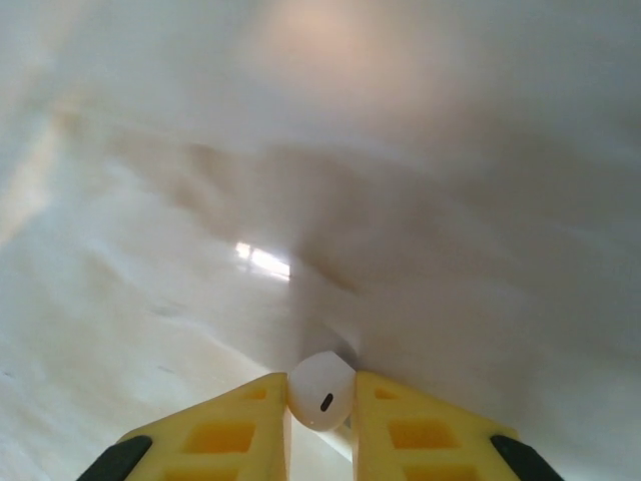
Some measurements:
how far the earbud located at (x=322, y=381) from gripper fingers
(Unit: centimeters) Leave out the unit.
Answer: 1.0
